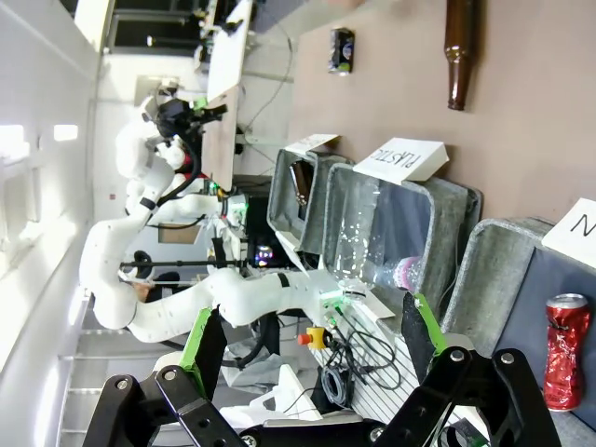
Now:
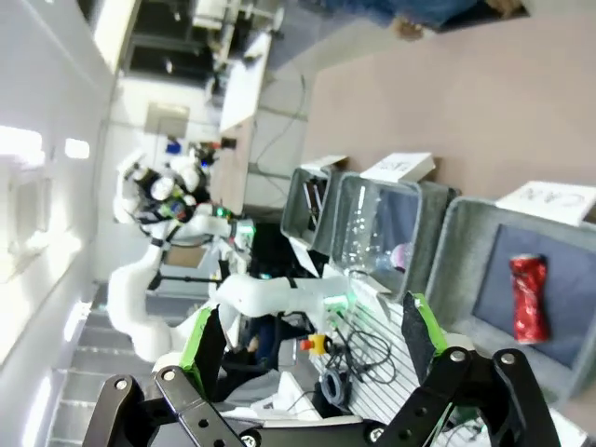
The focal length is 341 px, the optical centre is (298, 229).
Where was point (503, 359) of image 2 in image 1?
on the gripper
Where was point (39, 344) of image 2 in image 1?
[42, 336]
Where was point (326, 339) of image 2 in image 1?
[325, 333]
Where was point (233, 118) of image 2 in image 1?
[218, 88]
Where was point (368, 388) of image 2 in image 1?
[371, 391]
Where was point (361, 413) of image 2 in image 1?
[363, 412]
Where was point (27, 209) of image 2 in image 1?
[16, 202]
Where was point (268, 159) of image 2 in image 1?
[259, 125]
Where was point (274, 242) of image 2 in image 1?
hidden
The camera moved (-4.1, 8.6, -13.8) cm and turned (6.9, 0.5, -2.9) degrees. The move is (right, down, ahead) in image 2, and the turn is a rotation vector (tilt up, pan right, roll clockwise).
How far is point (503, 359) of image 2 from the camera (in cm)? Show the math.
Same point in image 1: it moves with the camera, so can't triangulate
Depth by eye ≈ 9.2 cm
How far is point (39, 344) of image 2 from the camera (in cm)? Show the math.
Same point in image 1: (42, 336)
Lens distortion: too large to triangulate
Depth by eye ≈ 252.9 cm
